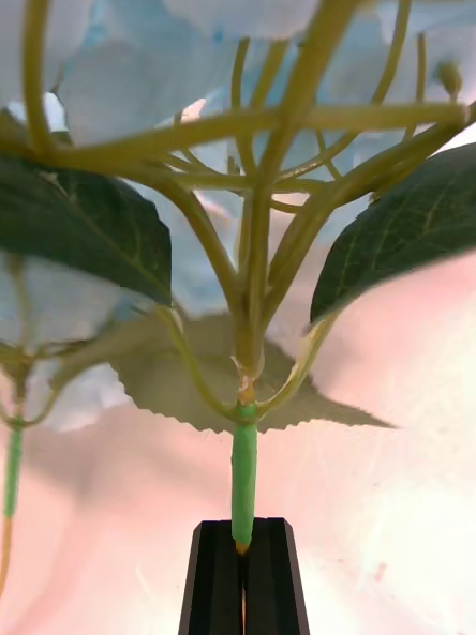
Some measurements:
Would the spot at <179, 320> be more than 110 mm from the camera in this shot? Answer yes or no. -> Yes
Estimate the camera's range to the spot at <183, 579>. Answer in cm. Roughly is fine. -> The spot at <183, 579> sits 18 cm from the camera.
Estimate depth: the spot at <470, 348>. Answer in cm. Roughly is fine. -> In camera coordinates, the spot at <470, 348> has a depth of 14 cm.
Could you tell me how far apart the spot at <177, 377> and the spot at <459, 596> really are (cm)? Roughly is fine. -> The vector from the spot at <177, 377> to the spot at <459, 596> has a length of 13 cm.
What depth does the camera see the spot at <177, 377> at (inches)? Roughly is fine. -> The spot at <177, 377> appears at a camera distance of 7 in.
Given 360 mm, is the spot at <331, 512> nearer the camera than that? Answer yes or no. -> Yes
